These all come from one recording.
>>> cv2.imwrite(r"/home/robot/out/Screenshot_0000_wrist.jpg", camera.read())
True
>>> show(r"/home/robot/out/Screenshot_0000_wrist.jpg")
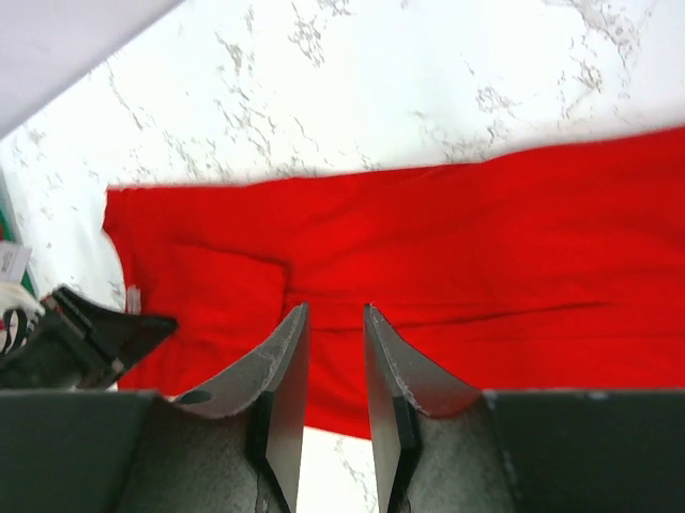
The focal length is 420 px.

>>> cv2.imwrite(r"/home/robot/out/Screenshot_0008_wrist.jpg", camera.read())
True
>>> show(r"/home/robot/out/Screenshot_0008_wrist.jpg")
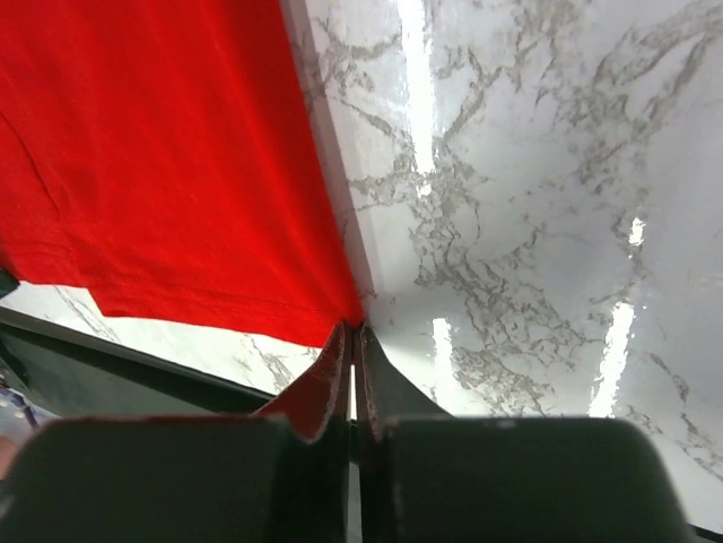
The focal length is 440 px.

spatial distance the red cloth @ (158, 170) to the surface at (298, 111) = 2.4 inches.
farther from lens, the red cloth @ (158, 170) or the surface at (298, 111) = The red cloth @ (158, 170).
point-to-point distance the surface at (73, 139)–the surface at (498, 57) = 5.8 inches.
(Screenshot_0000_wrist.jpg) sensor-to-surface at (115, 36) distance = 18.3 inches.
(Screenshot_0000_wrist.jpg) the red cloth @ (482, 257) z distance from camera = 12.7 inches.
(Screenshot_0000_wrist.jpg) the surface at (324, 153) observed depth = 14.9 inches.
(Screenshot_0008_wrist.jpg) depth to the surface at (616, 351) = 4.4 inches.
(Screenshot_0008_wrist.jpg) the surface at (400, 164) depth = 4.3 inches.
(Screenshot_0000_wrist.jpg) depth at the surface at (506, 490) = 1.3 inches.
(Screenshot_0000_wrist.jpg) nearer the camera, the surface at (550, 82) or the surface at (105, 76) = The surface at (550, 82).
